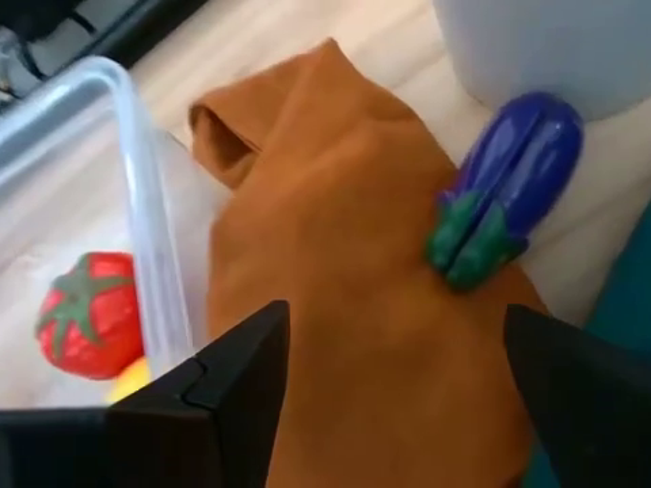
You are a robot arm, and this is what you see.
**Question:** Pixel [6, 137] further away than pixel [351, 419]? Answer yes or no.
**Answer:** Yes.

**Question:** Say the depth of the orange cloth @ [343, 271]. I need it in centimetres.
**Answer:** 13.2 centimeters.

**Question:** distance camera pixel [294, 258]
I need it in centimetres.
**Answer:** 12.9 centimeters.

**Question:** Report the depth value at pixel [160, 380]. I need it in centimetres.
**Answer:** 6.8 centimeters.

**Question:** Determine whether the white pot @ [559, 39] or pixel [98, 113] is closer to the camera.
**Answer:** The white pot @ [559, 39].

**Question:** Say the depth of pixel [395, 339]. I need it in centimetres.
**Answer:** 12.7 centimeters.

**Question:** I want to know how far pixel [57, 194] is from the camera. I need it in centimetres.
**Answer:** 29.1 centimeters.

